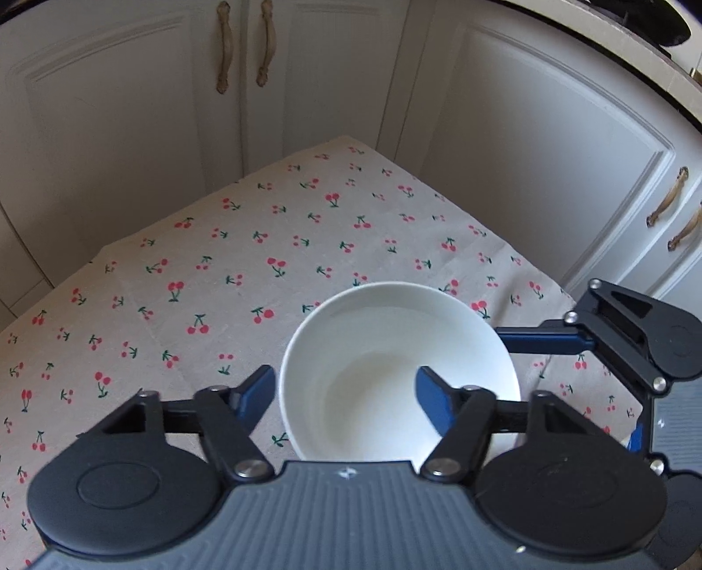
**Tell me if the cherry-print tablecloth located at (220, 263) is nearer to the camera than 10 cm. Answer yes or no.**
No

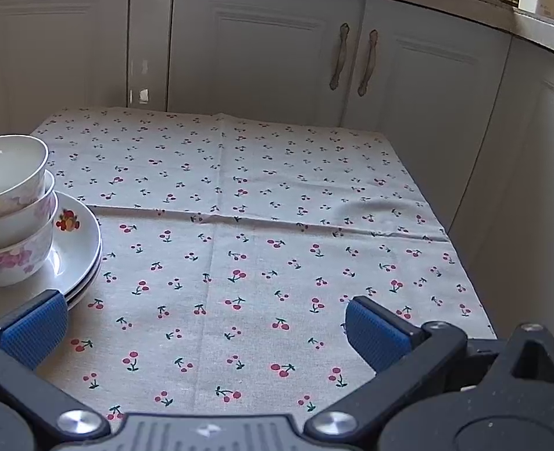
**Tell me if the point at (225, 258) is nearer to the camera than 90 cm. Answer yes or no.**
Yes

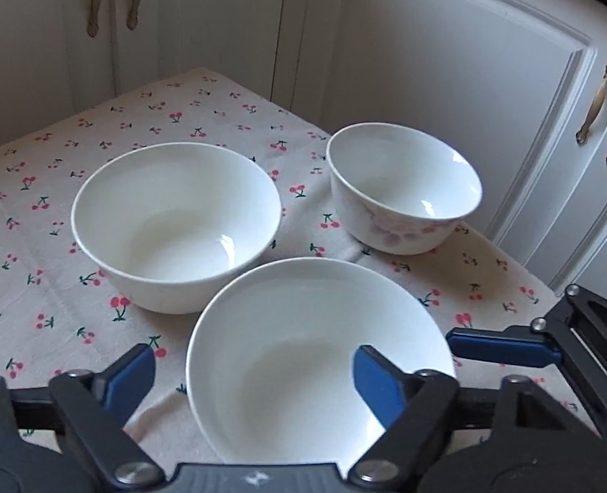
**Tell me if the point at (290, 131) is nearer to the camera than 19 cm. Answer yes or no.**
No

